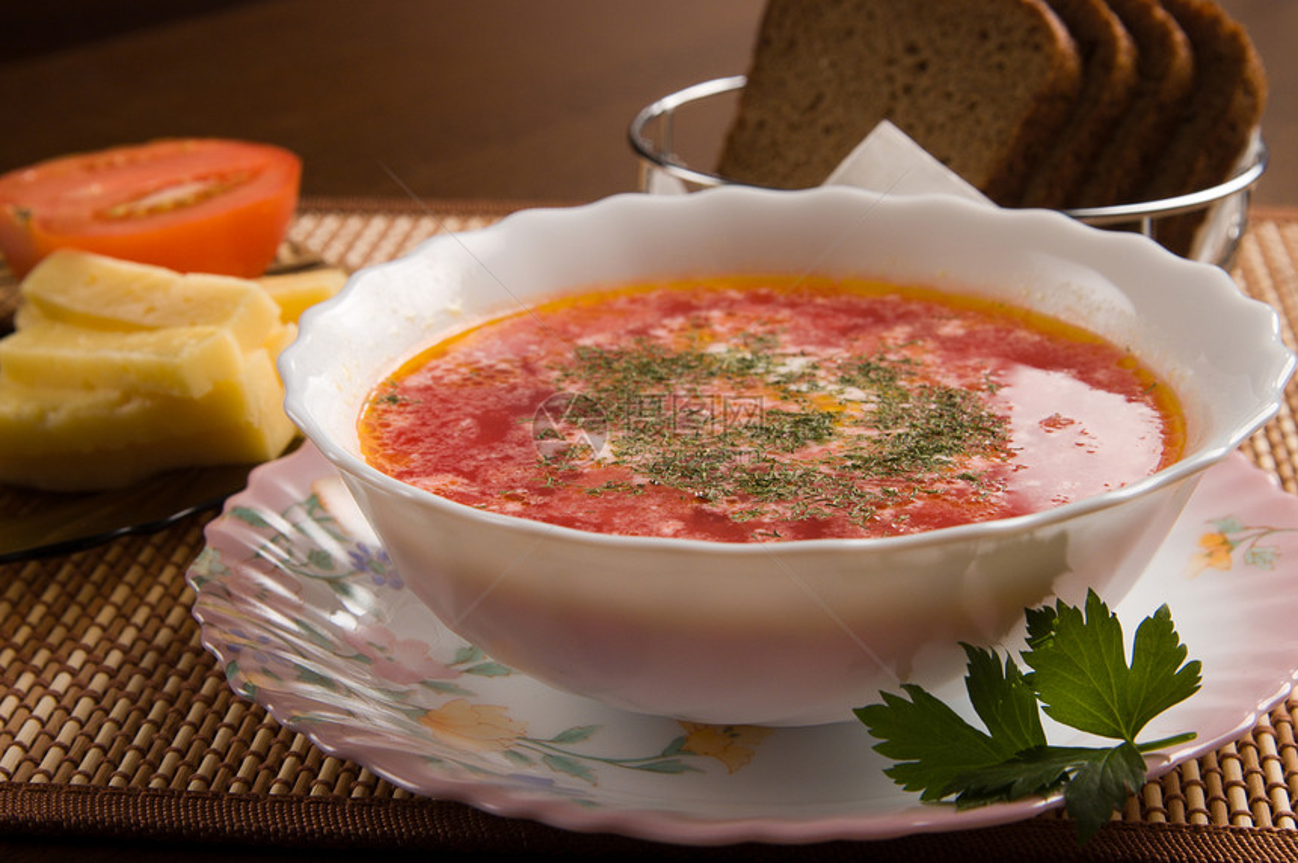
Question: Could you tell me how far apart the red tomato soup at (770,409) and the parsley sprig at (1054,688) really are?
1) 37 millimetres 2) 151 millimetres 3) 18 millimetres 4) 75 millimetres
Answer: 4)

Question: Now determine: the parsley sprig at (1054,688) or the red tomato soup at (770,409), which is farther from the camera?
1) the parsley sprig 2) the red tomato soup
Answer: 2)

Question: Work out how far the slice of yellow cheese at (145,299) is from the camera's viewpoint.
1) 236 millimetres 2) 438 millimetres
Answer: 2)

